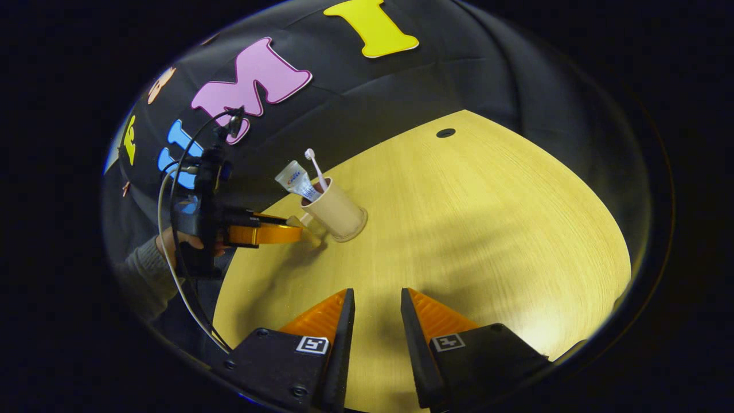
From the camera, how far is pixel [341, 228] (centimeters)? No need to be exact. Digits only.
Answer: 34
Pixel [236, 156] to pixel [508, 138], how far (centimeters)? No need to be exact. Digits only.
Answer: 81
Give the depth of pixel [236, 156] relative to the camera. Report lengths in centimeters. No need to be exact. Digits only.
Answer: 51
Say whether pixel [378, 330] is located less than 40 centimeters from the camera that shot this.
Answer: yes
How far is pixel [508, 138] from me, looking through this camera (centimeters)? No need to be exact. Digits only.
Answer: 28
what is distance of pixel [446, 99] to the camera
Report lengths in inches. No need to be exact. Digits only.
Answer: 18
